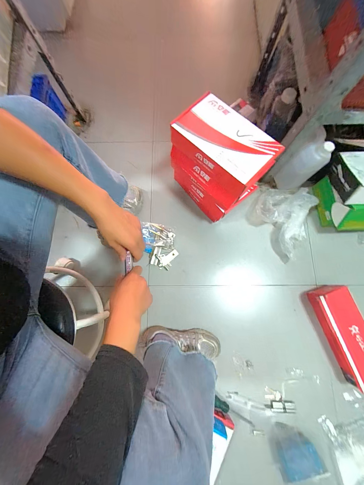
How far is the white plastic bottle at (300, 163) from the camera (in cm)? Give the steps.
Edges: (277, 188), (332, 142)
Real span ~ 24.3 cm
Span in the image = sqrt((332 - 277)**2 + (188 - 142)**2) = 72 px
Focal length ~ 180 px
Distance from the camera = focal length * real span / span in the image = 180 * 24.3 / 72 = 60.8 cm
